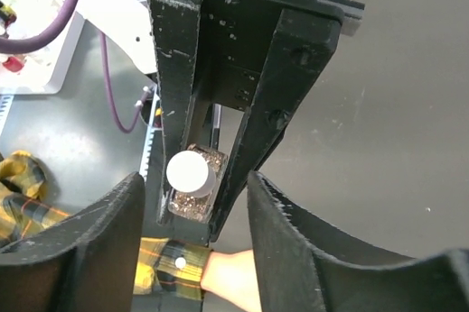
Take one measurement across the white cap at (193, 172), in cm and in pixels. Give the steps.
True size ~ 1.5 cm
Endpoints: (177, 189), (205, 161)
Size in the image = sqrt((205 - 177)**2 + (189 - 161)**2) = 40 px
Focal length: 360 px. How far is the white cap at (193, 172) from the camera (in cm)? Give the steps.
Depth = focal length * true size / size in the image = 360 * 1.5 / 40 = 13.5 cm
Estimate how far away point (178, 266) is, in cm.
44.0
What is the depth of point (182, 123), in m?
0.163
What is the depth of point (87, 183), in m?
0.612
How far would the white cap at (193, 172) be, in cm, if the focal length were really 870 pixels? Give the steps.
Depth = focal length * true size / size in the image = 870 * 1.5 / 40 = 32.6 cm
